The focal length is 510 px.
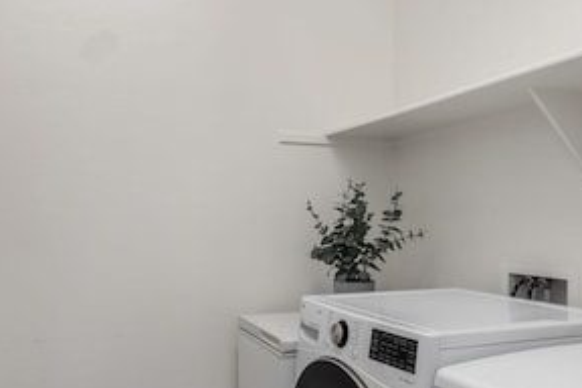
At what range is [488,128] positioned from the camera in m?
1.97

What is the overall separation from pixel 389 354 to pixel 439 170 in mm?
1240

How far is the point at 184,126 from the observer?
213 cm

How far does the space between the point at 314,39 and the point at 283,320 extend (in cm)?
127

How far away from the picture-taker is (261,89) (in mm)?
2274

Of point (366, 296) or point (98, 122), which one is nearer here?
point (366, 296)

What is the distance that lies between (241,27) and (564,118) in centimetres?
132

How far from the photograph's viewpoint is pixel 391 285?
2.41 meters

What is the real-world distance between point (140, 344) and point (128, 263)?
1.09 feet

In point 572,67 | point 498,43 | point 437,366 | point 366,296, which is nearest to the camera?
point 437,366

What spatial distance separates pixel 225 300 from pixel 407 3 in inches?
62.3

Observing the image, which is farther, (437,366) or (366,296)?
(366,296)

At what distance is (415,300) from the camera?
1602mm

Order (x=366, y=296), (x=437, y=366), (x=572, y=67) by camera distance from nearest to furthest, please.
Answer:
(x=437, y=366) < (x=572, y=67) < (x=366, y=296)

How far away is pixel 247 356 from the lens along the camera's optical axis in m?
1.93

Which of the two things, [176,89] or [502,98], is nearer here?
[502,98]

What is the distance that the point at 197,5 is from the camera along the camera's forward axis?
219 cm

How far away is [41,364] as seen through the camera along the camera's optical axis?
1.85 meters

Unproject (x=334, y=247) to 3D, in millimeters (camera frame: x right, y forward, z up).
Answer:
(167, 2093, -229)

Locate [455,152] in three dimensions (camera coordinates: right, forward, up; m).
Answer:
(0.65, 2.14, 0.15)

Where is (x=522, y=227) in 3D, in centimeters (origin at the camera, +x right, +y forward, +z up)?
(78, 181, -13)

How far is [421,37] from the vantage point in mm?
2370

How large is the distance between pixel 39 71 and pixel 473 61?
5.44 feet
